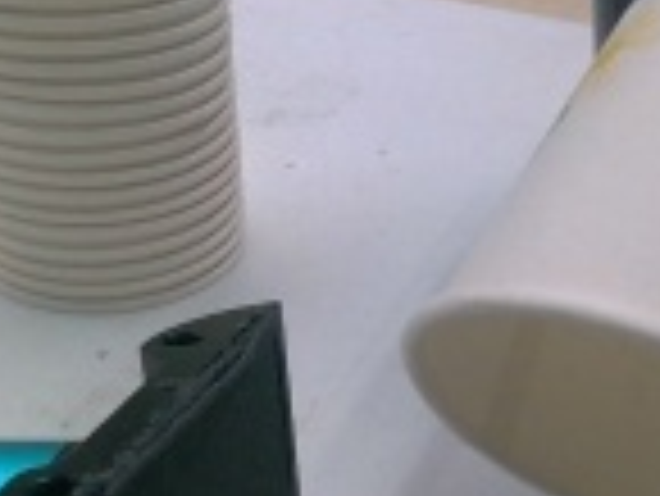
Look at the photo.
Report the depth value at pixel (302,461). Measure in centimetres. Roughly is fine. 23 cm
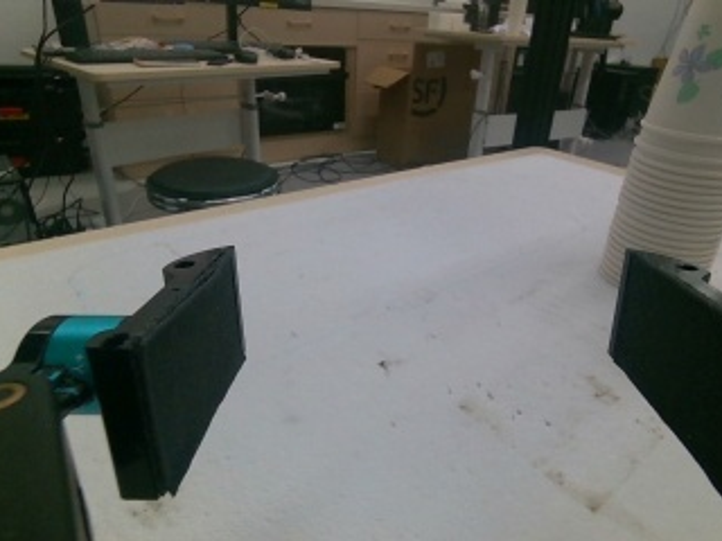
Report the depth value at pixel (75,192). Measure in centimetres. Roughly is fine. 211 cm
